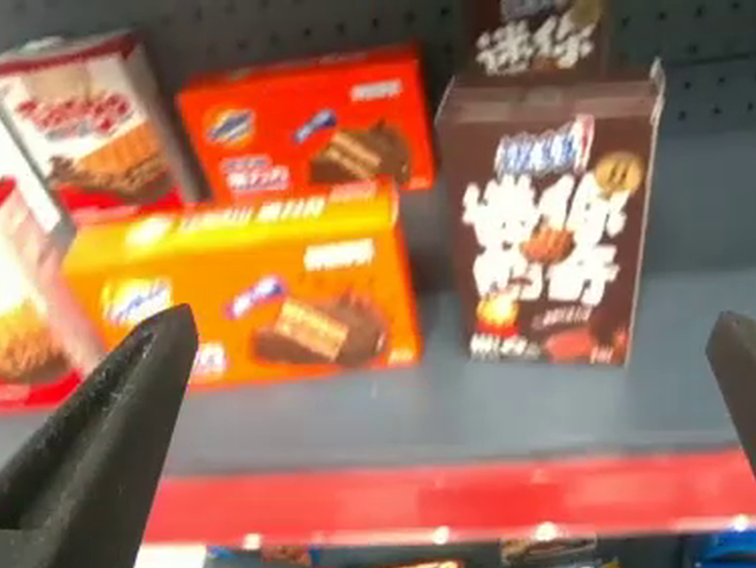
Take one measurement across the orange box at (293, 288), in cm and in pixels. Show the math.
Real size: about 17.2 cm
Edges: (92, 315), (408, 273)
Size in pixels = sqrt((408 - 92)^2 + (315 - 273)^2) = 319 px
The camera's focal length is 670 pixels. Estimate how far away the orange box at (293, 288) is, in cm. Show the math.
Distance from the camera = focal length * real size / size in pixels = 670 * 17.2 / 319 = 36.1 cm
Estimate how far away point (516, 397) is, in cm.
36.3
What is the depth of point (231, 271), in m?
0.34
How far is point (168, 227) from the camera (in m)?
0.34
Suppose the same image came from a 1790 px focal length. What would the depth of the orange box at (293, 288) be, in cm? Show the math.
Distance from the camera = focal length * real size / size in pixels = 1790 * 17.2 / 319 = 96.5 cm
